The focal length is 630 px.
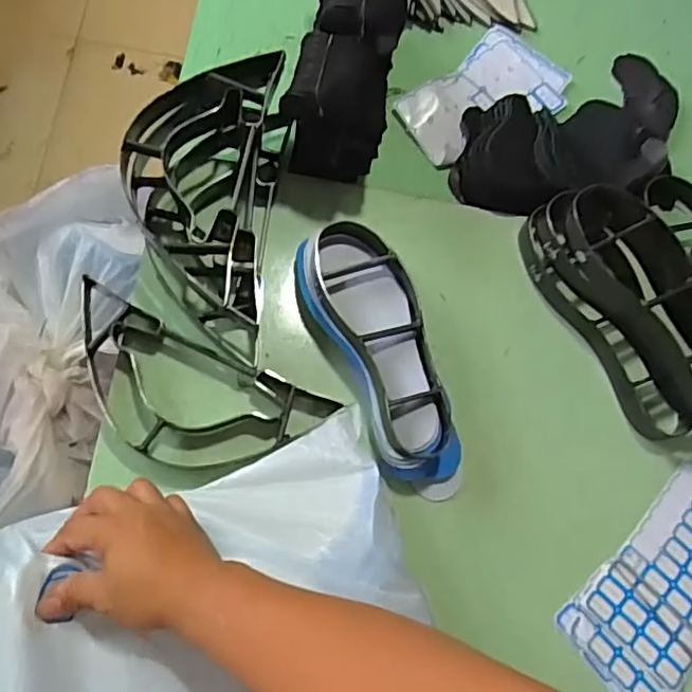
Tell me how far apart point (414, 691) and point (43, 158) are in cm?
148.5

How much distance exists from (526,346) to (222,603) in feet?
1.411

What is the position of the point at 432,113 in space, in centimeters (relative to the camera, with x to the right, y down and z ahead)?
(9.9, -26.8, 72.9)

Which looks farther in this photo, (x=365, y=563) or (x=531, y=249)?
(x=531, y=249)

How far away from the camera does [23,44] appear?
1.489 metres

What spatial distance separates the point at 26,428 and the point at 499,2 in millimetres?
773

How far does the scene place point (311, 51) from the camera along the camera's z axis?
0.591 meters

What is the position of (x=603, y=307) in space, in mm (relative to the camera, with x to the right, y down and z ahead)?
(263, -39, 646)

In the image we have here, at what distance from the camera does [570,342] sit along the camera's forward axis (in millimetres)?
674

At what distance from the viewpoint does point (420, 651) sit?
313 millimetres

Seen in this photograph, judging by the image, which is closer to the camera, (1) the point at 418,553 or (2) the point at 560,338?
(1) the point at 418,553

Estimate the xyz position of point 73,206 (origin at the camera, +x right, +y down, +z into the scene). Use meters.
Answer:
(-0.359, -0.183, 0.832)

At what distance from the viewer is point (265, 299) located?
2.147 feet

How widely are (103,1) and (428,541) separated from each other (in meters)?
1.515

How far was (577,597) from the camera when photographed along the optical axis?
614mm

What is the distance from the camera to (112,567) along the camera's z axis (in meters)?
0.406

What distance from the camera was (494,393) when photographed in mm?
659

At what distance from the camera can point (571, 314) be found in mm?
679

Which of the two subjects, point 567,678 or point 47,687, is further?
point 567,678

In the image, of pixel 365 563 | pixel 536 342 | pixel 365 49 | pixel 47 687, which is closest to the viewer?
pixel 47 687

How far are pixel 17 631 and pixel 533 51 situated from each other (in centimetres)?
79.0

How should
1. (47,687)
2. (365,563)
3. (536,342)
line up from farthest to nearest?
1. (536,342)
2. (365,563)
3. (47,687)

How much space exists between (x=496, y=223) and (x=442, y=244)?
67 mm
